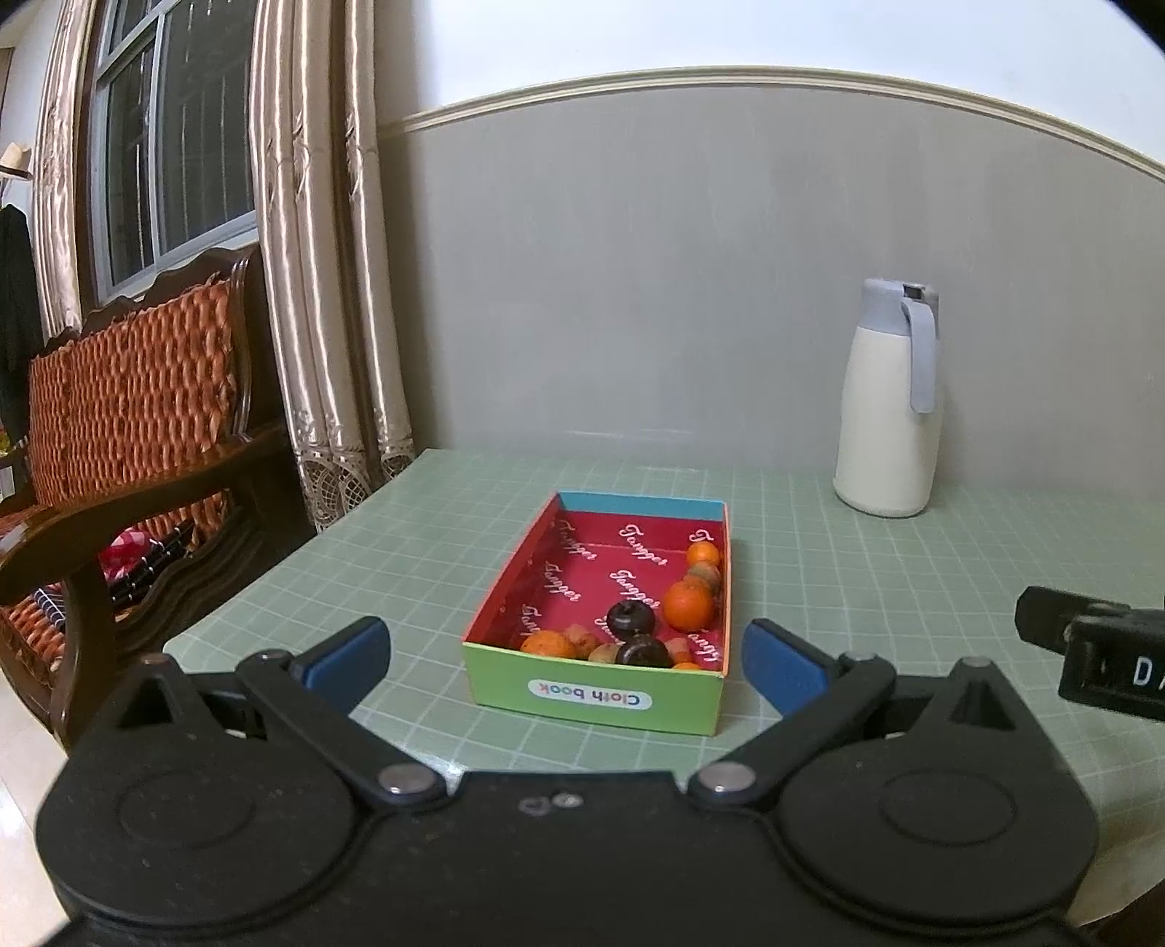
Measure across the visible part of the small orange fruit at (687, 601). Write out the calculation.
Actual size ~ 4.1 cm
Opposite edges: (687, 578), (687, 631)
Size in the image = 631 - 578 = 53 px
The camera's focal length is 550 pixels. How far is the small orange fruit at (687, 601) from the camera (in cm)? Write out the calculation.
Distance = focal length * actual size / size in the image = 550 * 4.1 / 53 = 42.5 cm
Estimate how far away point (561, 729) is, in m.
0.326
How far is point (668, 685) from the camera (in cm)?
30.4
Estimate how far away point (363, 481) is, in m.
0.789
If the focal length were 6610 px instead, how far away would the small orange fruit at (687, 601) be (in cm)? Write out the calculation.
Distance = focal length * actual size / size in the image = 6610 * 4.1 / 53 = 511.3 cm
